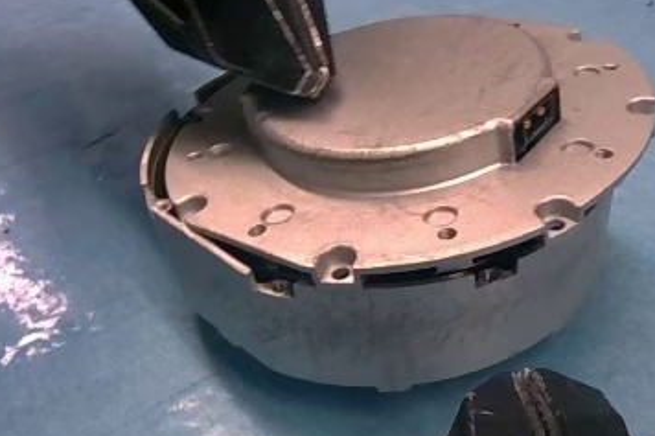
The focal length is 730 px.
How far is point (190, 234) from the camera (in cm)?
13.1
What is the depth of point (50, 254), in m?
0.182
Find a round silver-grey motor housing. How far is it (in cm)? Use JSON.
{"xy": [394, 230], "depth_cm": 12.5}
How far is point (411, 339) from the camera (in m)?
0.128
